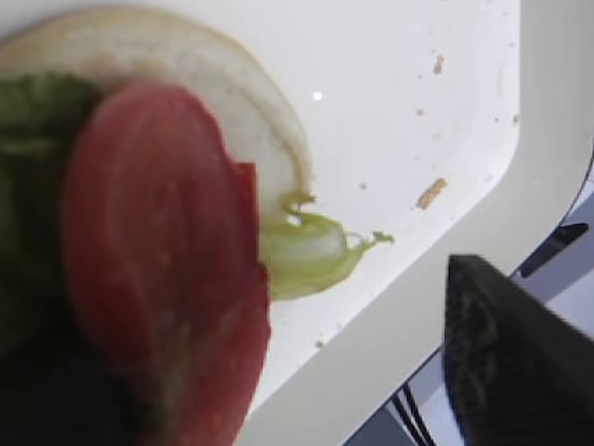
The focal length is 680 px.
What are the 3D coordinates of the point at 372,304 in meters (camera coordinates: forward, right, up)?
(0.235, 0.025, -0.027)

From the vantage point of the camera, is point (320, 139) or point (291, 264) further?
point (320, 139)

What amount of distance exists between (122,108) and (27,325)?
0.105 feet

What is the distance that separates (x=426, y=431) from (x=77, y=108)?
0.365m

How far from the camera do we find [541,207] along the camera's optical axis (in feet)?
0.815

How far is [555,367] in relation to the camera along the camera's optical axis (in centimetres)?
8.3

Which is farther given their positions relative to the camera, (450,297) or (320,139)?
(320,139)

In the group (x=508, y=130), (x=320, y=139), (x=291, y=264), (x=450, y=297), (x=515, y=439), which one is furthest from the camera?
(x=508, y=130)

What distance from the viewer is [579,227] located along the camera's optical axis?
0.421m

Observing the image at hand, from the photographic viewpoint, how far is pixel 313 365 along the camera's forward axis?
22.7 cm

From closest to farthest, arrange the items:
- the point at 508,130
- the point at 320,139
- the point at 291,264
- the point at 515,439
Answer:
the point at 515,439 < the point at 291,264 < the point at 320,139 < the point at 508,130

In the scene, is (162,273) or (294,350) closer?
(162,273)

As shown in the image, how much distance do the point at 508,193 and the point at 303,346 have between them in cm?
9.6

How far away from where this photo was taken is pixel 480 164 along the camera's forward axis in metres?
0.238

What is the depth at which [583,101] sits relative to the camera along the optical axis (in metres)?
0.219

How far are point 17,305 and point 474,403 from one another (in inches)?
2.66

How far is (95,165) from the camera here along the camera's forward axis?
9.2cm

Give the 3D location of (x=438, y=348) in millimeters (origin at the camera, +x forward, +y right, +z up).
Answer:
(230, 46, -41)

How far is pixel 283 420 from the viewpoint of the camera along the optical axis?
220 millimetres

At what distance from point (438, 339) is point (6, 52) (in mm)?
169

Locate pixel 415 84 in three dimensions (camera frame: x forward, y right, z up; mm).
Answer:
(190, 33, 39)

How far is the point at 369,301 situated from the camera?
0.771ft
